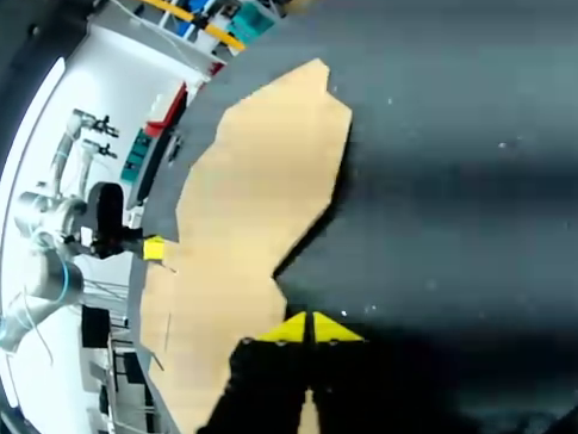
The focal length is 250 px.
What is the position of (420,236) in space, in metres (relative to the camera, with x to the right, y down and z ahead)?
(0.053, 0.008, 0.091)

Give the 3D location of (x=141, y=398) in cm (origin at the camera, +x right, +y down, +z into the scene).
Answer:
(-228.3, 268.9, 249.9)

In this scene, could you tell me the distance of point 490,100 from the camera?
7.7cm

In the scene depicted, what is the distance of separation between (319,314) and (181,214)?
27.4 centimetres

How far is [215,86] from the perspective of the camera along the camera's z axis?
50.4cm

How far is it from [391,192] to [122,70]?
372.8 centimetres

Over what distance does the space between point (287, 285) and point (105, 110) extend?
344.1cm

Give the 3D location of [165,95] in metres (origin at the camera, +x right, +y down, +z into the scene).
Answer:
(-0.734, -0.702, 1.205)

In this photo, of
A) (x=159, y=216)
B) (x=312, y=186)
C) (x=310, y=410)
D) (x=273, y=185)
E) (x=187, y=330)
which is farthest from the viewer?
(x=159, y=216)

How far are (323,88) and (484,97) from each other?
119 millimetres

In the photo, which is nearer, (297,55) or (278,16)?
(297,55)

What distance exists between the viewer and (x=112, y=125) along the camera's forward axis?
93.37 inches

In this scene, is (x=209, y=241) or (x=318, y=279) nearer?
(x=318, y=279)

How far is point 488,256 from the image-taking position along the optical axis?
2.66 inches

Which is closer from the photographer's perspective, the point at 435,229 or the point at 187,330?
the point at 435,229

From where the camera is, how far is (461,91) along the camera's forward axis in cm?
8.9

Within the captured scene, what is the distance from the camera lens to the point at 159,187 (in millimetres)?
583

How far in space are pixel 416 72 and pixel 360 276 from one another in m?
0.12

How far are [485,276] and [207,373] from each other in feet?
0.68

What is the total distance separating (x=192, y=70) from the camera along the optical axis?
2.82m

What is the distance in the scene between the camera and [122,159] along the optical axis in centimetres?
249.2

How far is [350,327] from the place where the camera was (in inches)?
3.98

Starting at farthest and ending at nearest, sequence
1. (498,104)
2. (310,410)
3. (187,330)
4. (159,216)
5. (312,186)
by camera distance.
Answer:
(159,216) → (187,330) → (312,186) → (310,410) → (498,104)
